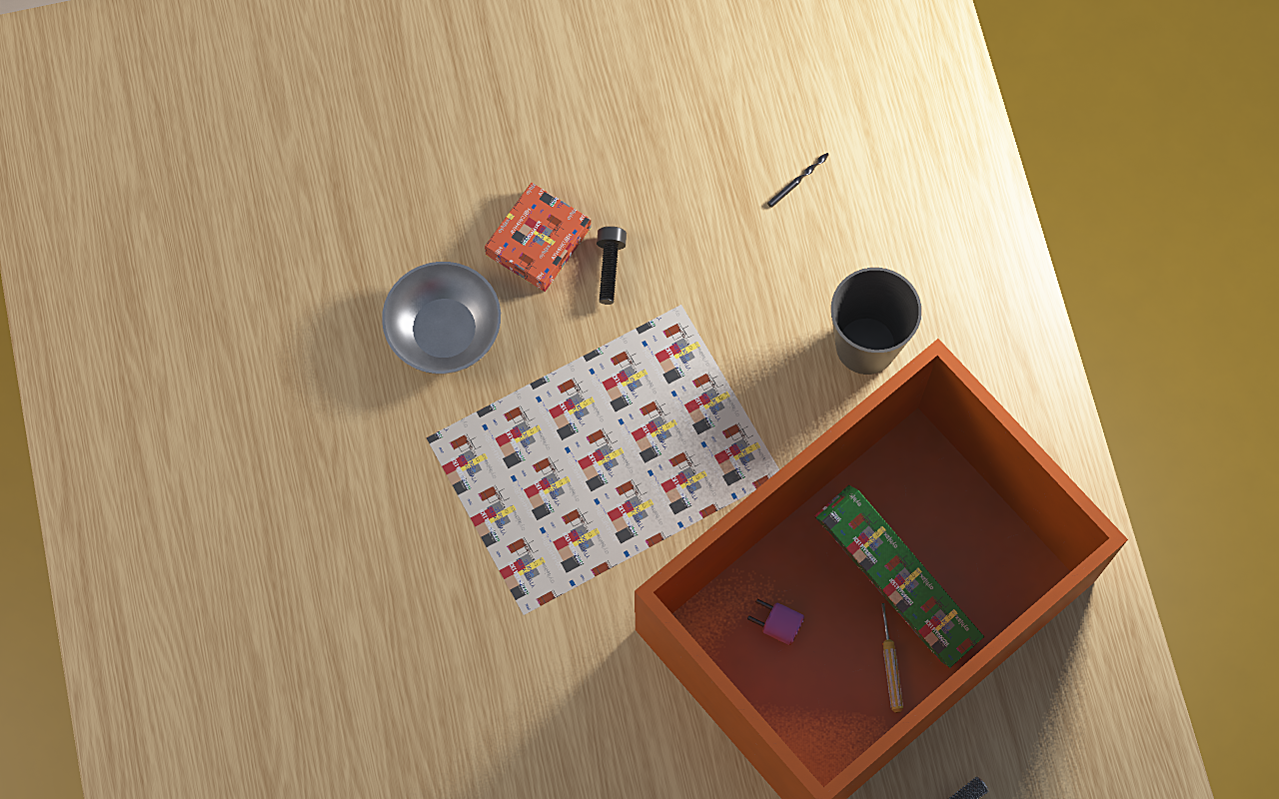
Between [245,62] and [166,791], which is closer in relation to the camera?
[166,791]

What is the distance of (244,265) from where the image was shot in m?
2.47

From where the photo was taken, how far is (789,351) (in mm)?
2441

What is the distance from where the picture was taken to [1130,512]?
3.35m

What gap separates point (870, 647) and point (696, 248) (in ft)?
1.49

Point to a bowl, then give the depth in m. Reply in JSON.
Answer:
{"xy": [441, 318], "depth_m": 2.448}

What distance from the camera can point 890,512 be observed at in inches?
93.91

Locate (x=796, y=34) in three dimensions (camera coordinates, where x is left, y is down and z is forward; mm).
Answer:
(-169, -392, 2550)

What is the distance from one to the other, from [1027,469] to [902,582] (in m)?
0.16

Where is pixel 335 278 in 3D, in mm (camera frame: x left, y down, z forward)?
(315, -126, 2465)

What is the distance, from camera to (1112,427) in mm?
3385

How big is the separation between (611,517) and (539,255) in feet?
0.93

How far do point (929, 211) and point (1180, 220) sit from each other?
1109mm

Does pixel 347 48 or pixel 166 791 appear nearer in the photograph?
pixel 166 791

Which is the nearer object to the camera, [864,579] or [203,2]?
[864,579]

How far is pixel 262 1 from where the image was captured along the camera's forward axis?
256.2 cm

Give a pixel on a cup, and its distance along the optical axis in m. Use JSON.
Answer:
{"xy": [873, 318], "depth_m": 2.444}

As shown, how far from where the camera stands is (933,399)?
2.36 m

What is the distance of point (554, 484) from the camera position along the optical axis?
94.38 inches
